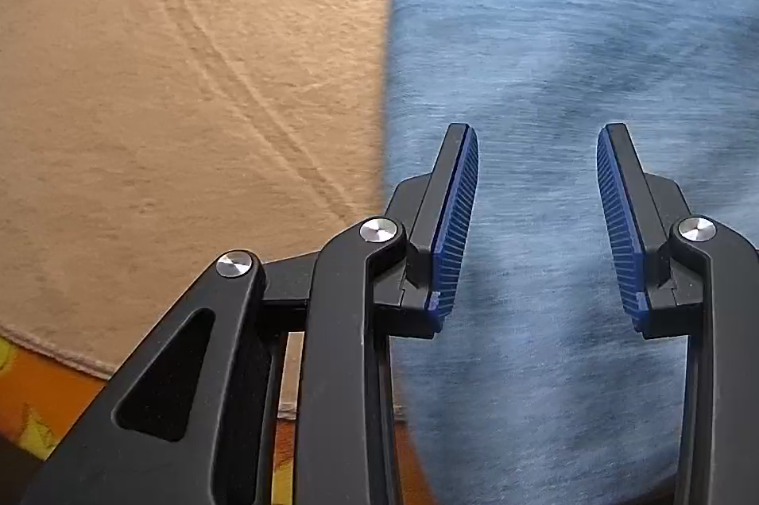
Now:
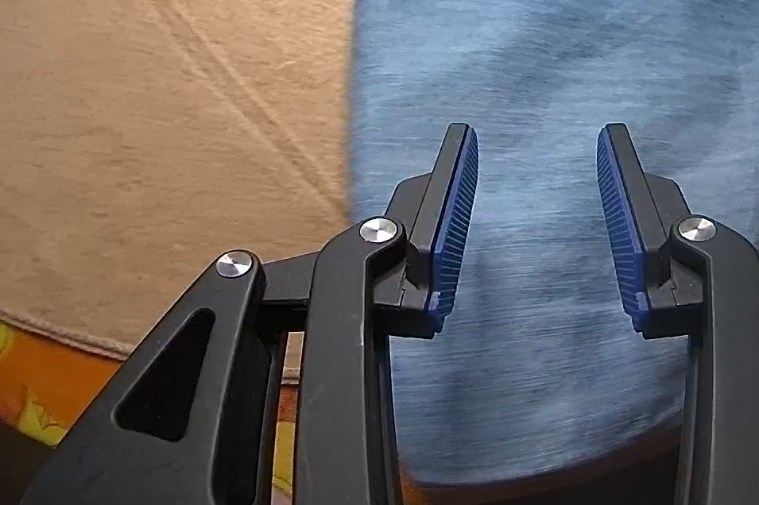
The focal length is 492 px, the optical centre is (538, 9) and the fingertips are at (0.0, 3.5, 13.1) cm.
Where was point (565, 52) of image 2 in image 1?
[609, 85]
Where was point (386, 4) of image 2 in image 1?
[424, 28]
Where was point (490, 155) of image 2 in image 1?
[533, 193]
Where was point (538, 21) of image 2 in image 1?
[582, 51]
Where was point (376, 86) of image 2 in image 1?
[414, 117]
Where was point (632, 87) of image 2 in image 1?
[673, 123]
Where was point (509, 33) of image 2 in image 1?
[554, 65]
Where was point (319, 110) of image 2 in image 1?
[347, 138]
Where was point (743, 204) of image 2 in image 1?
out of view
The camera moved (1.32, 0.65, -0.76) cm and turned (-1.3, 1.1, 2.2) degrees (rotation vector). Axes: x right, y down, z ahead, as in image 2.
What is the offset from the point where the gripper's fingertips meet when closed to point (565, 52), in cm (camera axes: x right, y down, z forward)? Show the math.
In image 1: (609, 85)
Lens distortion: small
Without the rotation = (609, 85) rotated by (1.3, -1.1, -2.2) degrees = (602, 71)
Disparity in x = 602 − 565 = 37 px
Pixels from centre = 602 − 538 = 64 px
Depth = (focal length × move right − pixels from centre × move ahead) ÷ disparity = (492 × 1.32 − 64 × (-0.76)) ÷ 37 = (649.44 − (-48.64)) ÷ 37 = 698.08 ÷ 37 = 18.9 cm
Right of the camera = (x − centre x) × depth ÷ focal length = (565 − 538) × 18.9 ÷ 492 = 1.0 cm
Down from the camera = (y − centre y) × depth ÷ focal length = (52 − 9) × 18.9 ÷ 492 = 1.7 cm
From the fingertips = (right, down, depth) − fingertips = (1.0, 1.7, 18.9) − (0.0, 3.5, 13.1) = (1.0, -1.8, 5.8) cm
Between the fingers? no
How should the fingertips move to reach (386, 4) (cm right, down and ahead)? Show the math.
In image 1: (424, 28)
Lens distortion: too large to triangulate
Estimated depth ≈ 18.8 cm
Right of the camera ≈ -6.0 cm
Down from the camera ≈ -0.2 cm
From the fingertips = (right, down, depth) − fingertips = (-6.0, -0.2, 18.8) − (0.0, 3.5, 13.1) = (-6.0, -3.7, 5.7) cm
Between the fingers? no
